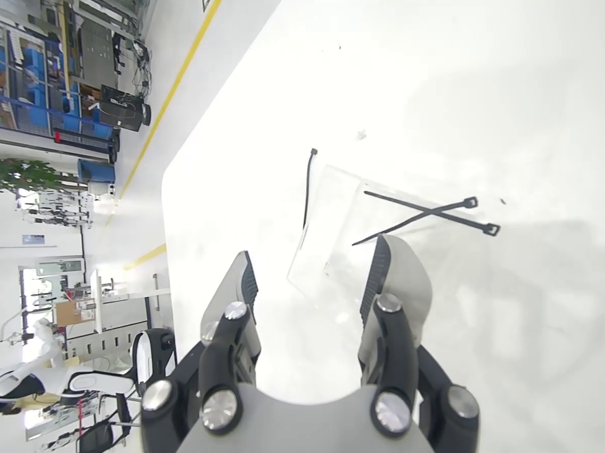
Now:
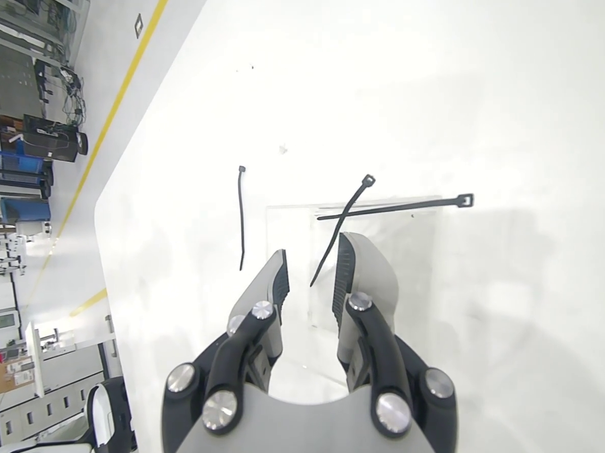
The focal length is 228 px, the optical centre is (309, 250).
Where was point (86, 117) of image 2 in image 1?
[151, 89]
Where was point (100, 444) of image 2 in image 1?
[140, 382]
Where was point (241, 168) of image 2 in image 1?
[313, 150]
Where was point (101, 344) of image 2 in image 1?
[147, 298]
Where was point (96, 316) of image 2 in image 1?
[145, 273]
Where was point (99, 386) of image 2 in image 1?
[143, 333]
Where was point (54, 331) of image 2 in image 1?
[110, 280]
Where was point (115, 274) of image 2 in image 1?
[175, 238]
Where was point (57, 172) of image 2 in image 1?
[123, 139]
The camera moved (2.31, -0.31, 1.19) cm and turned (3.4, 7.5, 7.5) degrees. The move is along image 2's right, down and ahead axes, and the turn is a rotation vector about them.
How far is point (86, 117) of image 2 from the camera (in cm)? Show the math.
Same point in image 1: (151, 89)
Lens distortion: small
With the camera's turn undone = (151, 89) rotated by (-3.4, -7.5, -7.5) degrees = (88, 117)
Disparity in x = 88 - 86 = 2 px, too small to triangulate
Depth ≈ 252.6 cm
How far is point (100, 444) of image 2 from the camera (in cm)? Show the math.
Same point in image 1: (140, 382)
Lens distortion: small
With the camera's turn undone = (140, 382) rotated by (-3.4, -7.5, -7.5) degrees = (103, 444)
Disparity in x = 103 - 100 = 3 px, too small to triangulate
Depth ≈ 198.1 cm
